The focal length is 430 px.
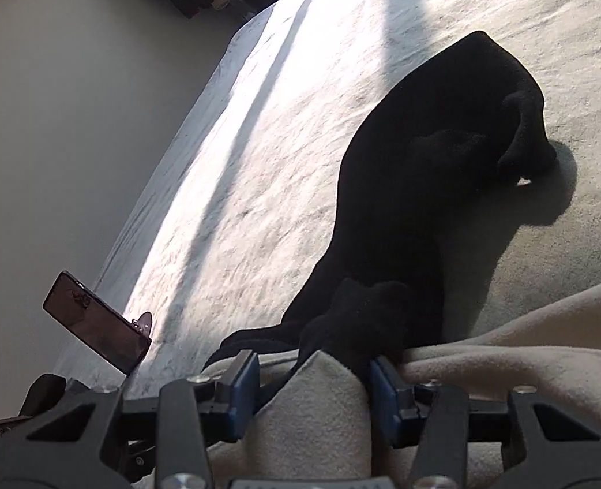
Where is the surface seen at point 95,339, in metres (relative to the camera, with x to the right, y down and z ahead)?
(-0.299, 0.136, 0.563)

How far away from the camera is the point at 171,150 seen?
1.414 m

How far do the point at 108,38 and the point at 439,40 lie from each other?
2.256m

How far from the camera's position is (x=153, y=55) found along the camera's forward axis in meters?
2.209

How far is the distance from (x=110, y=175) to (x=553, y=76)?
2.009 metres

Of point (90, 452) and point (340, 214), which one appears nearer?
point (90, 452)

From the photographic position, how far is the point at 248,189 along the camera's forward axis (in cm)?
55.8

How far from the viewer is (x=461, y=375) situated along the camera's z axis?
5.56 inches

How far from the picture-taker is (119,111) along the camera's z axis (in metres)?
2.005

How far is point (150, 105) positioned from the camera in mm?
2136

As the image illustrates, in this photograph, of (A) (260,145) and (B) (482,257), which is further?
(A) (260,145)

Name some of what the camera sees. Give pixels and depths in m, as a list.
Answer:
- black sleeve (434,175): 0.215 m
- phone (96,323): 0.556 m

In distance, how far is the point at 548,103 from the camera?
22.0cm

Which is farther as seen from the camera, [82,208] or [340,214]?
[82,208]

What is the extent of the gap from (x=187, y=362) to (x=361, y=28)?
50.8 cm

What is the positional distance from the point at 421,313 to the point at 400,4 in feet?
1.565

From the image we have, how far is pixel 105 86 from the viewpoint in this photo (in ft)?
6.463

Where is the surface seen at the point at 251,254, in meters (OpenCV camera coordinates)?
(-0.050, 0.010, 0.438)
